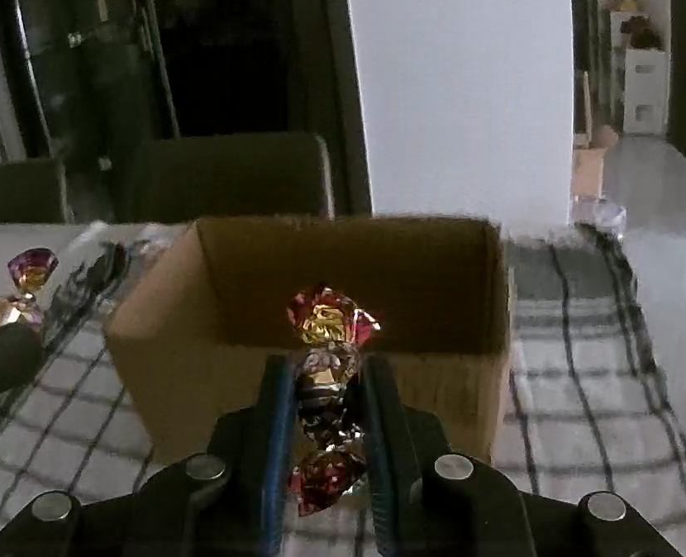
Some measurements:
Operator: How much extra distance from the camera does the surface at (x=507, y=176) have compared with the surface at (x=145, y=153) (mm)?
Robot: ~560 mm
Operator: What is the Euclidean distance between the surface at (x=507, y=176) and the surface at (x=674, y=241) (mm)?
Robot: ~1061 mm
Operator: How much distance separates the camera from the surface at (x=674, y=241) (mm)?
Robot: ~1837 mm
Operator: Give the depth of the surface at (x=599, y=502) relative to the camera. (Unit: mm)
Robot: ~67 mm
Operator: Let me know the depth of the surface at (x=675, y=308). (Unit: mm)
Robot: ~1504 mm
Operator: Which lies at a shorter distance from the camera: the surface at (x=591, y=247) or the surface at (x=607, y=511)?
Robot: The surface at (x=607, y=511)
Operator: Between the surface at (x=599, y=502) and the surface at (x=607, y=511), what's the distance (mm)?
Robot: ~2 mm
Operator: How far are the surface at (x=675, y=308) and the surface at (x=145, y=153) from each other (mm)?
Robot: ~1684 mm
